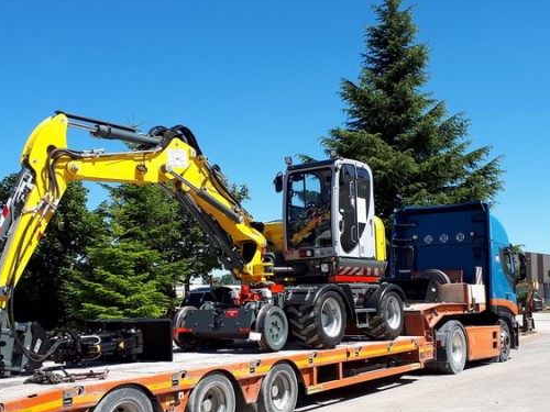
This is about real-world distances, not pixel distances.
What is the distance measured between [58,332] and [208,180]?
3357mm

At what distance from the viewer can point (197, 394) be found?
26.6ft

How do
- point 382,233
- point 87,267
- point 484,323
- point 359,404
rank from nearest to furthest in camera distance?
1. point 359,404
2. point 382,233
3. point 484,323
4. point 87,267

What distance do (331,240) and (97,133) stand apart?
453cm

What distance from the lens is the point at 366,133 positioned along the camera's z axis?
25.6 metres

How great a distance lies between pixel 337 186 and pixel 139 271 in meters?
10.9

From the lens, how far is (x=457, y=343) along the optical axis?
15416 mm

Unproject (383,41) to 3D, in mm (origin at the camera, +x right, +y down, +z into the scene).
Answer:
(4273, -6480, 27779)

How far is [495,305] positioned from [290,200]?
7.38 metres

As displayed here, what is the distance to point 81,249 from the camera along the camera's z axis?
23.8 meters

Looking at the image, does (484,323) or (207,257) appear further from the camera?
(207,257)

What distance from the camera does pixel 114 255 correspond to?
65.7ft

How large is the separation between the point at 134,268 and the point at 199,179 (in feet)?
36.0

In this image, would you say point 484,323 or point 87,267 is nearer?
point 484,323

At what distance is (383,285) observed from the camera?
13.0 metres

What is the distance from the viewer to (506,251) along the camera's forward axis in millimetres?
17637

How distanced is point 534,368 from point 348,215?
7.19 metres

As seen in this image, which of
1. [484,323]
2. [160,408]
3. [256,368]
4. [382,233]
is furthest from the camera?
[484,323]

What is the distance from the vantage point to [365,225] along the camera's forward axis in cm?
1256

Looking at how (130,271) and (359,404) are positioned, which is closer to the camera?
(359,404)

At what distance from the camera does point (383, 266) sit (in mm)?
13309

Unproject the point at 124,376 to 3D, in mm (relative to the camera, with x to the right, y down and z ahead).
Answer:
(-1613, 1830, 7342)

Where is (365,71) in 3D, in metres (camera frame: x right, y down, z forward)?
(3.55, -5.23, 27.49)
